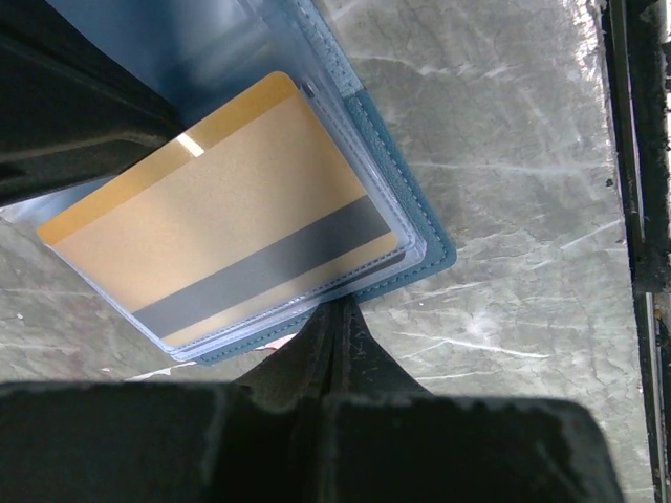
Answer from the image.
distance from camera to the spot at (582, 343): 0.152 m.
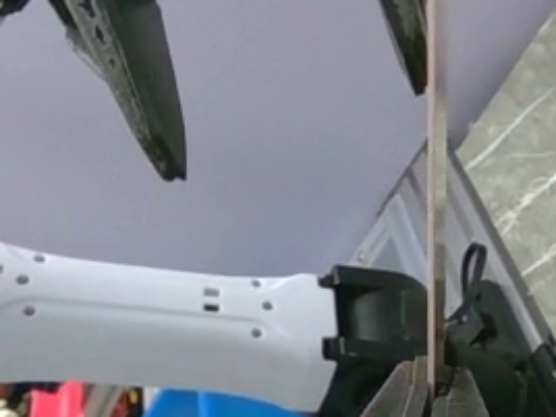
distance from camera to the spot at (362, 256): 0.835 m.
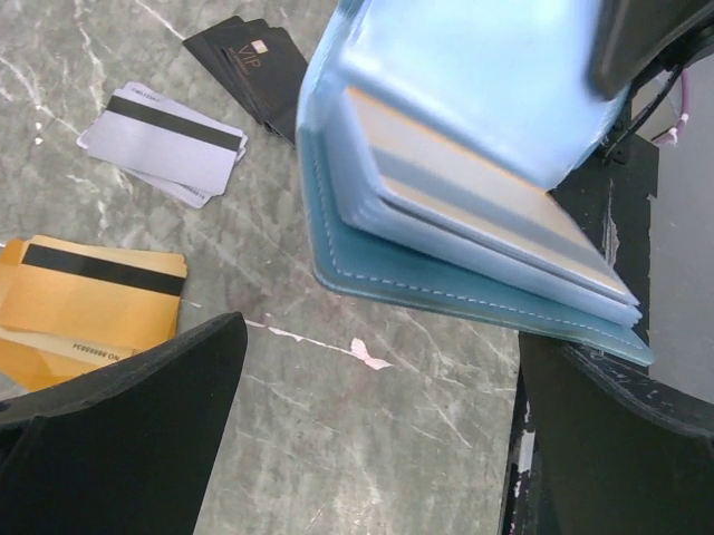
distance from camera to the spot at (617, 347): 0.117 m.
